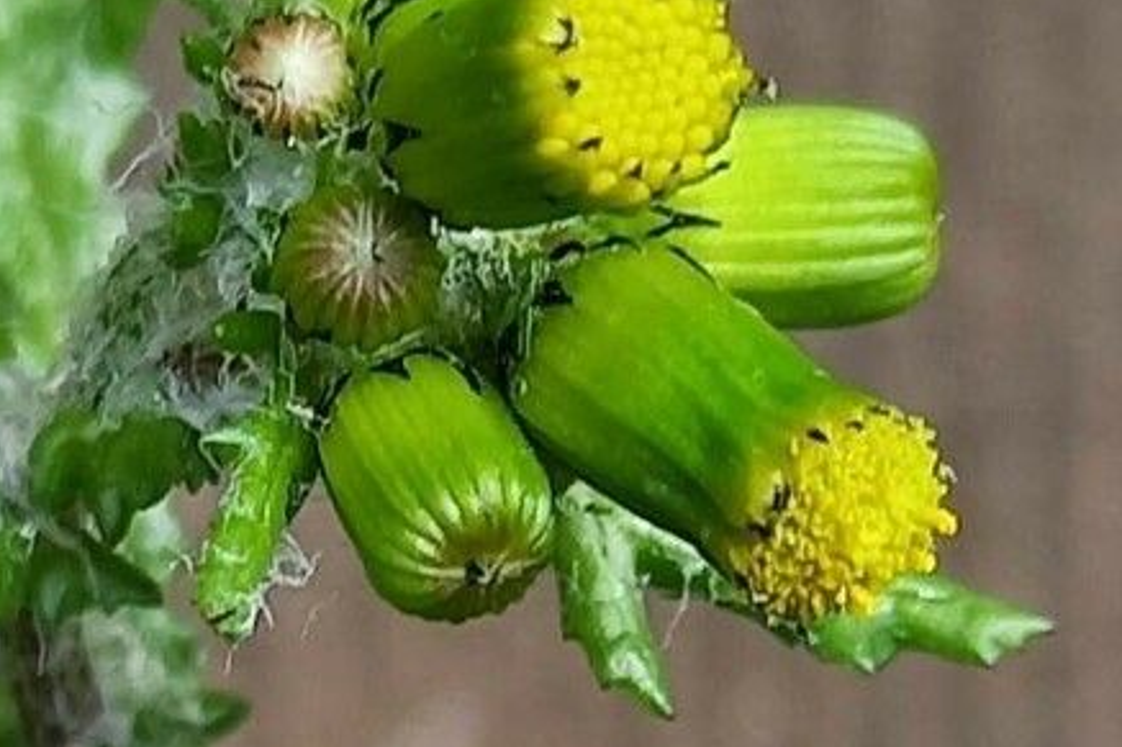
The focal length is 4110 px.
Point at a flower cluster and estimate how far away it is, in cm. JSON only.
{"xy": [586, 281], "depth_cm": 7.2}
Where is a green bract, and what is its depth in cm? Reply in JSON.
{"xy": [730, 435], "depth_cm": 7.0}
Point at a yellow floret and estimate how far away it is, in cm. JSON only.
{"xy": [627, 73], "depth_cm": 6.9}
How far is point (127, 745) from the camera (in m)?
0.082
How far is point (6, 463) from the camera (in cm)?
7.6
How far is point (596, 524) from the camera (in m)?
0.075
